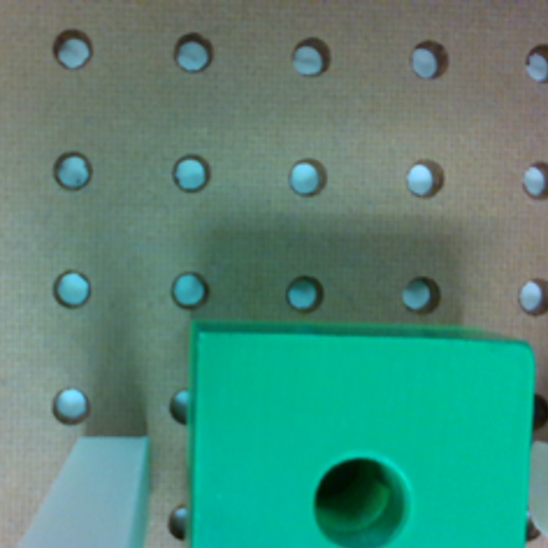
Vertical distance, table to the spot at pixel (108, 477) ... 0.9 in
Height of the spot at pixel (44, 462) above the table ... 0.0 in
